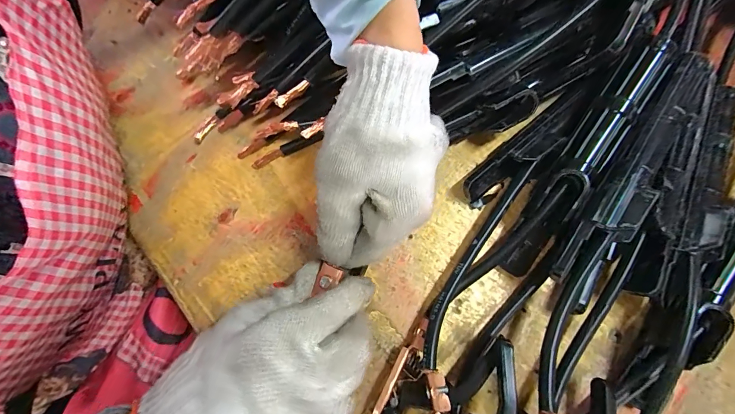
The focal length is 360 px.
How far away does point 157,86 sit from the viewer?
32.0 centimetres

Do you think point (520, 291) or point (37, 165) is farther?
point (520, 291)

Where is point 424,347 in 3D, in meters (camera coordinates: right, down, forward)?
(0.039, 0.097, 0.246)

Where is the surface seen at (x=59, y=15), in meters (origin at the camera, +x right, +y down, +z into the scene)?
(-0.180, -0.112, 0.209)

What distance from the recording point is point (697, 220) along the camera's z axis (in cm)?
25.1

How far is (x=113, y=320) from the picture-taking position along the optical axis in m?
0.311

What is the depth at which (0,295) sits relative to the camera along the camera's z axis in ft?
0.580

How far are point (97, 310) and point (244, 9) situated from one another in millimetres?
248

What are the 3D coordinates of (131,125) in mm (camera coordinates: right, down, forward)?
(-204, -70, 307)

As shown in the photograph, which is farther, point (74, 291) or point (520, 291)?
point (520, 291)

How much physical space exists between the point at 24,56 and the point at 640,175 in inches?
14.02

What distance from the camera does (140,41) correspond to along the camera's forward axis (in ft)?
1.088

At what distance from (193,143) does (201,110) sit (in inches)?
1.23

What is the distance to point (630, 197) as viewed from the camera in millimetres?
230

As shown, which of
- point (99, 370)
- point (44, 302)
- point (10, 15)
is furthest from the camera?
point (99, 370)

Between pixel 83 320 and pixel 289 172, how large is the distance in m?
0.182

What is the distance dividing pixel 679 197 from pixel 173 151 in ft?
1.281

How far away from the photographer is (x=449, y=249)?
28.1cm

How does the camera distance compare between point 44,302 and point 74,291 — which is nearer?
point 44,302

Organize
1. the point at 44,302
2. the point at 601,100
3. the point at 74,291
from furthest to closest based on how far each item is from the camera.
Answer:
1. the point at 601,100
2. the point at 74,291
3. the point at 44,302

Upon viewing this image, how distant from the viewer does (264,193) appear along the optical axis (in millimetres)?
293

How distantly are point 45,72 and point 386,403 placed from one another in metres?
0.275

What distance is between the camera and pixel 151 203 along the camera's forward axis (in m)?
0.291
